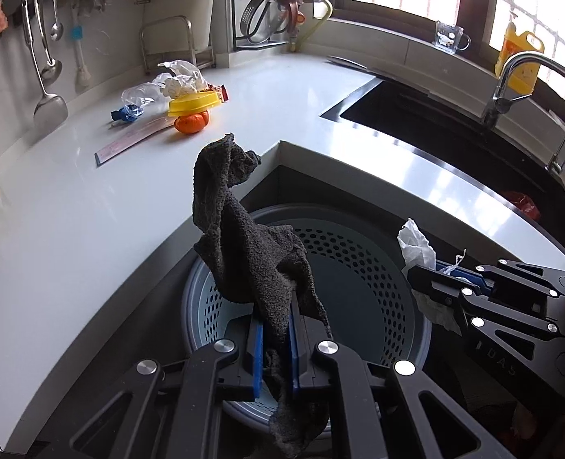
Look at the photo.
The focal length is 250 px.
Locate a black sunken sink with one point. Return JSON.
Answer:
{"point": [418, 126]}
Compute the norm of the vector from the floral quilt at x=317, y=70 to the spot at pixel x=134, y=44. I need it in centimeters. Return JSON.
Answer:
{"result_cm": null}
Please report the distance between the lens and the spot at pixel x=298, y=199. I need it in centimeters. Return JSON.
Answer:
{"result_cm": 35.0}
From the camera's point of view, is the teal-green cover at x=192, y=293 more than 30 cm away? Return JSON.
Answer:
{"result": null}
